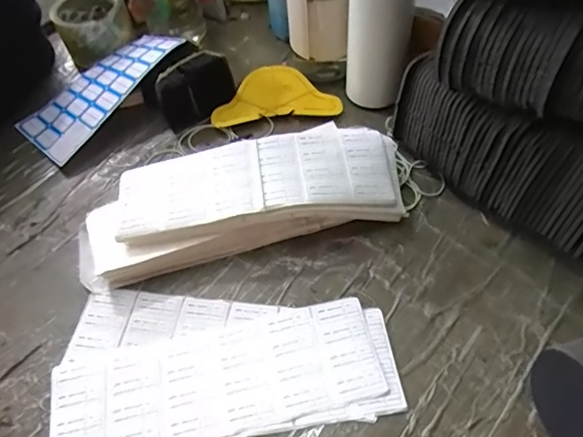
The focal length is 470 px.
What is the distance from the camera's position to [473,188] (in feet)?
1.423

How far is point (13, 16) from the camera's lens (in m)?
0.540

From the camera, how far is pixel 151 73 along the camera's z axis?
1.730 feet

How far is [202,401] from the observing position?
1.182 ft

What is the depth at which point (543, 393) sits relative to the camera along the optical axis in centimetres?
33.2

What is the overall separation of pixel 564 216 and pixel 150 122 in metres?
0.437

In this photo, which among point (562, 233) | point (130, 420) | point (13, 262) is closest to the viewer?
point (130, 420)

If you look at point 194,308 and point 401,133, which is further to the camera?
point 401,133

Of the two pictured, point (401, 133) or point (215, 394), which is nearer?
point (215, 394)

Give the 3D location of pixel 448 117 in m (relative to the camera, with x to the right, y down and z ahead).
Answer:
(0.140, -0.090, 0.420)

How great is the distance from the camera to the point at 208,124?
536 millimetres

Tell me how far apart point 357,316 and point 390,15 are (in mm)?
287

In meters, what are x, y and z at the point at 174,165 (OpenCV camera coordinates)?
(-0.112, -0.050, 0.449)

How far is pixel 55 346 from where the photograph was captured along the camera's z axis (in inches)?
15.61

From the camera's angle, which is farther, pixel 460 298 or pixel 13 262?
pixel 13 262

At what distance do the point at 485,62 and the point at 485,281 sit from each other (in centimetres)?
18.3

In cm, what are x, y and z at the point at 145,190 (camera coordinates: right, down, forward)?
(-13.4, -2.6, 43.3)

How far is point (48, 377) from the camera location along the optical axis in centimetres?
38.1

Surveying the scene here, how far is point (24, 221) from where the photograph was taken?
18.80 inches

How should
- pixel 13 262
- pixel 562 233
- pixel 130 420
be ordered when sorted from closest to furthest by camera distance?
pixel 130 420
pixel 562 233
pixel 13 262

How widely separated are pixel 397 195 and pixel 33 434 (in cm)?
35.4

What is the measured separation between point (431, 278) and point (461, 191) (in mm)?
96

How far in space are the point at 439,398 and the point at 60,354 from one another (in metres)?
0.305
